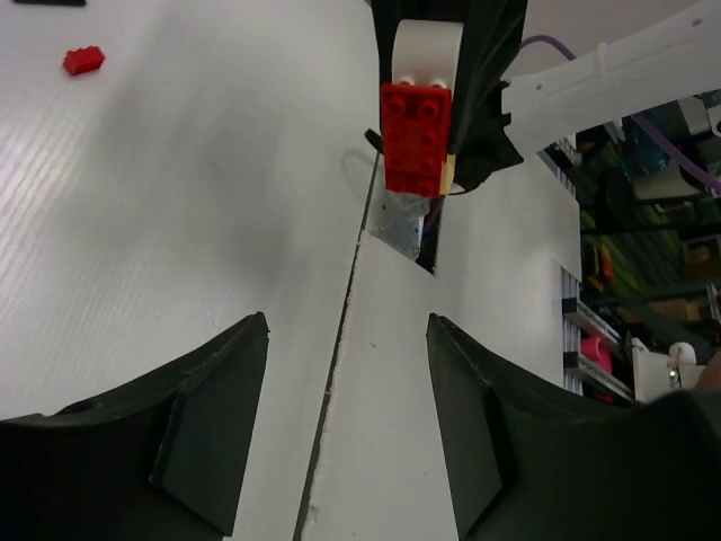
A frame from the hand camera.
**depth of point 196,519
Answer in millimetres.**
Close to 89 mm.

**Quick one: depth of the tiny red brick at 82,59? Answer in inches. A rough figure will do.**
It's roughly 12 in from the lens.

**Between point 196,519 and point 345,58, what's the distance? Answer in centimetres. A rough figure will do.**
Estimated: 55 cm.

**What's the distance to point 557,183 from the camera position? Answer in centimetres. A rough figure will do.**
Maybe 95 cm.

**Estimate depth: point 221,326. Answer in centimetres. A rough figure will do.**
36 cm.

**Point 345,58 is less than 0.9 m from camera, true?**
Yep

